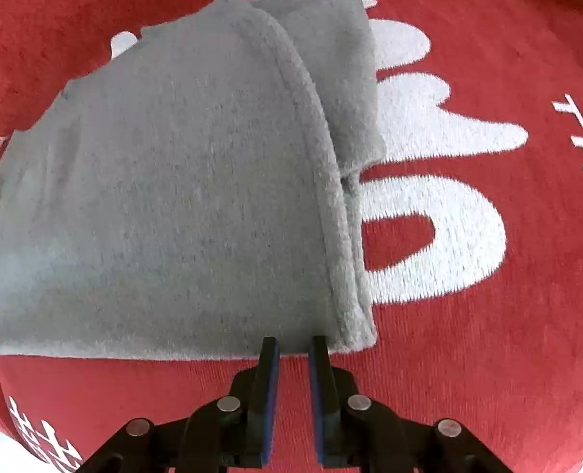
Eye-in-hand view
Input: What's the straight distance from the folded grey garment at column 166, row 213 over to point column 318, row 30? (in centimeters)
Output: 14.6 centimeters
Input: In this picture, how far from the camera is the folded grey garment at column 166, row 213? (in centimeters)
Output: 14.6 centimeters
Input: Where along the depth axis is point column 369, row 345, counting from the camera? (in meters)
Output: 0.116 meters
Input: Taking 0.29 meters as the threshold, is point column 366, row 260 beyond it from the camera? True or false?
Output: false
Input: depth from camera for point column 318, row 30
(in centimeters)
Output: 15.5 centimeters
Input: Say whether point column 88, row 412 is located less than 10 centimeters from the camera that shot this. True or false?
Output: false
